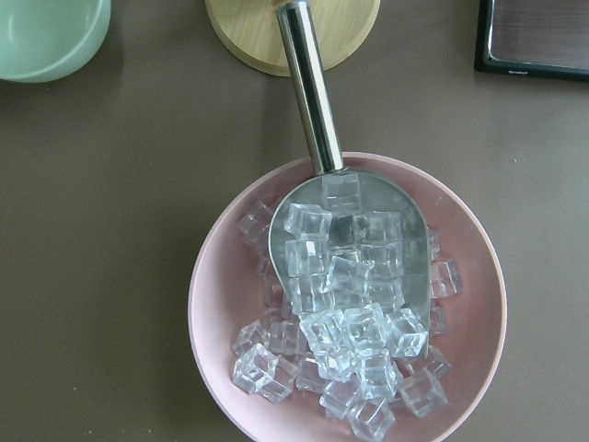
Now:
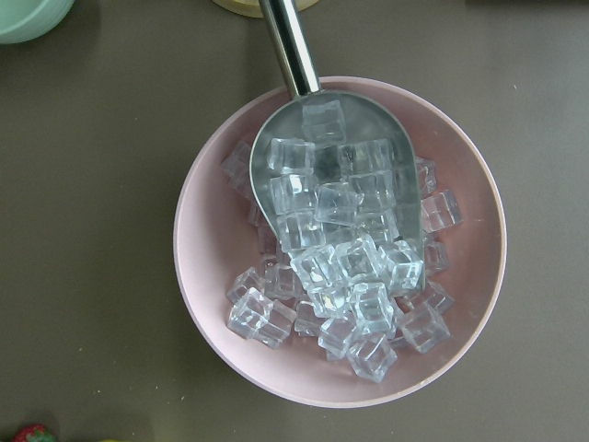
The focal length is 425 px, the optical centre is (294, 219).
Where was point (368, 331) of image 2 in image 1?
[371, 396]
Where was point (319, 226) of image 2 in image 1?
[330, 290]
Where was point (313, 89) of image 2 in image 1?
[337, 168]
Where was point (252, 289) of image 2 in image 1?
[259, 345]
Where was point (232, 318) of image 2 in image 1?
[237, 372]
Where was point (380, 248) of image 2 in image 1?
[387, 315]
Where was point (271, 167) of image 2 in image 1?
[288, 230]
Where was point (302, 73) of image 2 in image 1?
[328, 152]
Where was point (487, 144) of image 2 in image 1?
[487, 212]
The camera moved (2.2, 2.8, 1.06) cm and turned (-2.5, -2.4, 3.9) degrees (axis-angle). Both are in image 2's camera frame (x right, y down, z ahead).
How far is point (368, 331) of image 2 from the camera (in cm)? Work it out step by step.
In image 1: (371, 396)
Lens distortion: small
With the camera's turn undone = (371, 396) rotated by (2.5, 2.4, -3.9) degrees = (399, 370)
Parallax in y = 370 - 331 = 39 px
Pixels from centre = 370 - 219 = 151 px
Depth = (focal length × move down - pixels from centre × move ahead) / parallax = (425 × 2.8 - 151 × 1.06) / 39 = (1190 - 160.06) / 39 = 1029.94 / 39 = 26.4 cm
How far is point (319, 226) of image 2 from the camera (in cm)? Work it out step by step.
In image 1: (330, 290)
Lens distortion: small
With the camera's turn undone = (330, 290) rotated by (2.5, 2.4, -3.9) degrees = (352, 268)
Parallax in y = 268 - 226 = 42 px
Pixels from centre = 268 - 219 = 49 px
Depth = (focal length × move down - pixels from centre × move ahead) / parallax = (425 × 2.8 - 49 × 1.06) / 42 = (1190 - 51.94) / 42 = 1138.06 / 42 = 27.1 cm
